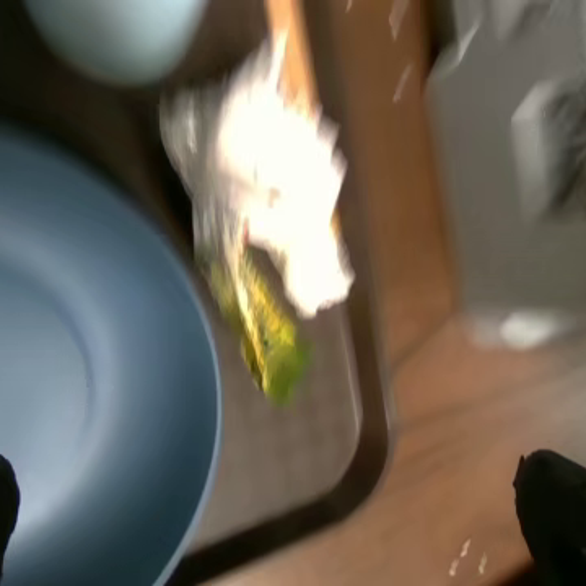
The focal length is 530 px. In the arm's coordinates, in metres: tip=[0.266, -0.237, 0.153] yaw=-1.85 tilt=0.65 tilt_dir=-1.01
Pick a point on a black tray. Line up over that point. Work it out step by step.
Black tray: pixel (305, 453)
Where the gripper would land: (107, 373)
Offset right in the picture ≈ 0.104 m
Offset up in the picture ≈ -0.048 m
Picture right, in the arm's axes = (cos(yaw), sin(yaw)) = (cos(-1.85), sin(-1.85)) = (-0.276, -0.961)
Picture up, in the arm's axes = (-sin(yaw), cos(yaw)) = (0.961, -0.276)
Move = offset right * picture right + offset up * picture up = 0.104 * (-0.276, -0.961) + (-0.048) * (0.961, -0.276) = (-0.075, -0.087) m
New position = tip + move = (0.266, -0.237) + (-0.075, -0.087) = (0.191, -0.324) m
Distance to move = sqrt((-0.075)^2 + (-0.087)^2) = 0.115 m
Lined up before the move (within 0.02 m)? 0.115 >= 0.02, so no
